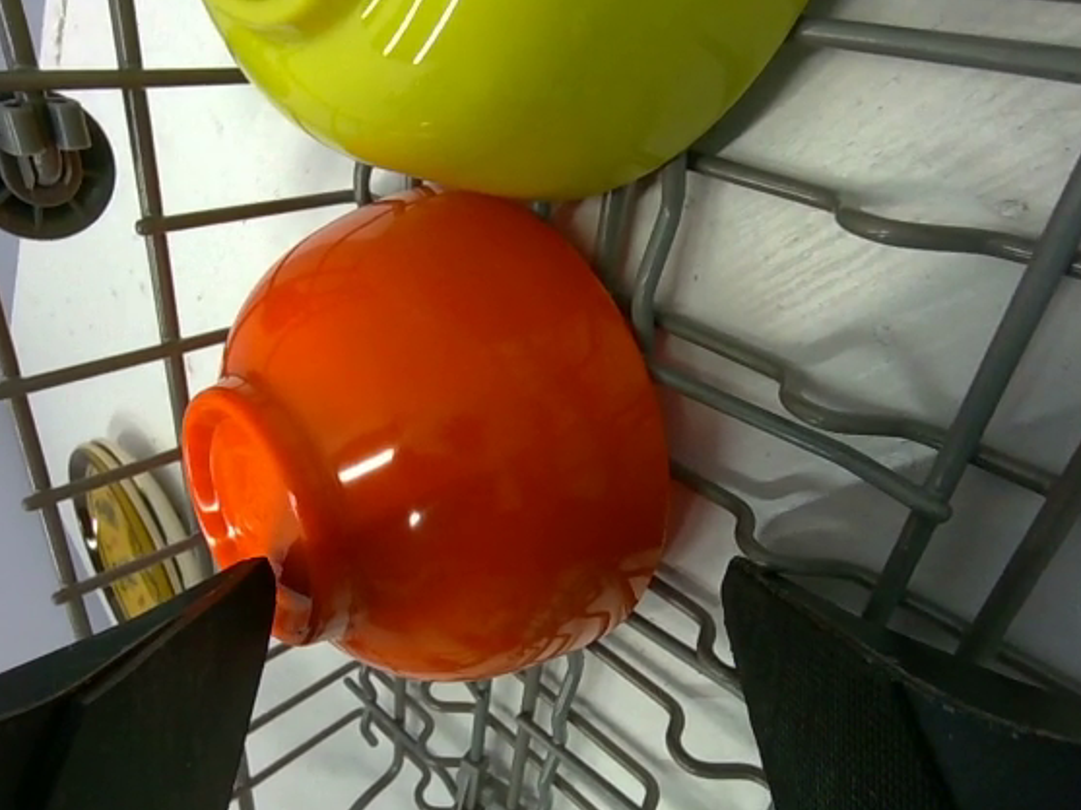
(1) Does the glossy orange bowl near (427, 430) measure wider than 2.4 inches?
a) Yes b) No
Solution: a)
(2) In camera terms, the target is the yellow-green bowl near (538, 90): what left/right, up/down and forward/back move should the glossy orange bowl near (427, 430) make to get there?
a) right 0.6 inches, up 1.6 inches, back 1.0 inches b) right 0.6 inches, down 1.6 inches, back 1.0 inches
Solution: a)
